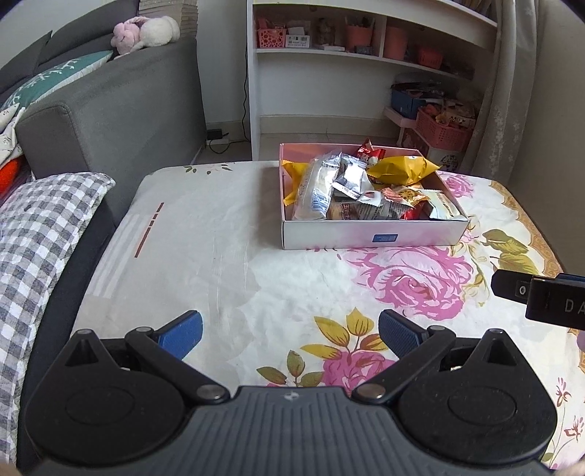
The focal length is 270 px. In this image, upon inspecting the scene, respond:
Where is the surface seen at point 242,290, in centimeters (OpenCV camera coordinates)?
(-5.2, 4.5, 29.2)

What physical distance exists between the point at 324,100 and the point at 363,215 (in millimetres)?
1068

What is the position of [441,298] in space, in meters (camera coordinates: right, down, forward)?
(0.179, 0.058, 0.283)

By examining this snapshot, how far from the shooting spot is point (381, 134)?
4.171ft

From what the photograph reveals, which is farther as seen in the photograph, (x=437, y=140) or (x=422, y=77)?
(x=422, y=77)

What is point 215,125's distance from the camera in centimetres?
114.6

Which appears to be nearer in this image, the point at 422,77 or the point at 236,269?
the point at 236,269

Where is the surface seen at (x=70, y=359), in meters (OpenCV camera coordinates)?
(-0.071, 0.036, 0.061)

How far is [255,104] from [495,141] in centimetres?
84.0

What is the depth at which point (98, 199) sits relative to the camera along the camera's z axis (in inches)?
13.68

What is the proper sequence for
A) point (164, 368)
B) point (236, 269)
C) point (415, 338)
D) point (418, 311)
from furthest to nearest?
point (236, 269), point (418, 311), point (415, 338), point (164, 368)

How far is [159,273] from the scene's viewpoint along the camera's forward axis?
302 mm

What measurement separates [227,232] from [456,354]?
31.0cm

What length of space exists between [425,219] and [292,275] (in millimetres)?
183

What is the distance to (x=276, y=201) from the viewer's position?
0.395 metres

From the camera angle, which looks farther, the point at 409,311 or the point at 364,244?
the point at 364,244

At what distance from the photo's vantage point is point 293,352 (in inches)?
9.71

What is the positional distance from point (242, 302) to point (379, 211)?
0.620 feet

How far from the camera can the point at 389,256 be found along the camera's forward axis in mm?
326

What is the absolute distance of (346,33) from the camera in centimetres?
84.2

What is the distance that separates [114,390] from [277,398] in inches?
1.67

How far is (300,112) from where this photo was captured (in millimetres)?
1198

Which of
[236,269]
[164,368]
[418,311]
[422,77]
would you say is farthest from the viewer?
[422,77]
